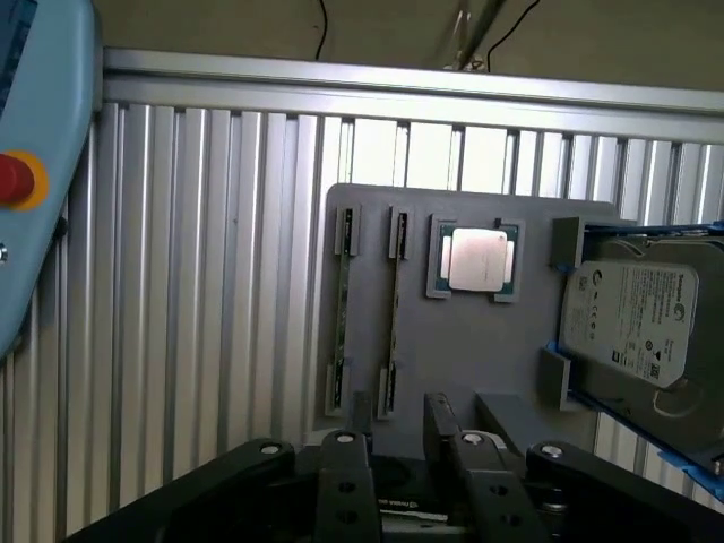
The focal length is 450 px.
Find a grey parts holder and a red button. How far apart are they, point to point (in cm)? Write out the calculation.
Grey parts holder: at (464, 345), depth ≈ 32.1 cm
Red button: at (24, 183), depth ≈ 26.5 cm
Offset in the image plane ≈ 29.7 cm
Depth offset = 32.1 - 26.5 = 5.6 cm
Straight-line distance = sqrt(offset in the image plane^2 + depth offset^2) = sqrt(29.7^2 + 5.6^2) = 30.2 cm
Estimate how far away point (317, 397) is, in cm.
33.0
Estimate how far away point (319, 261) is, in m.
0.32
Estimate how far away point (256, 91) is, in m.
0.32
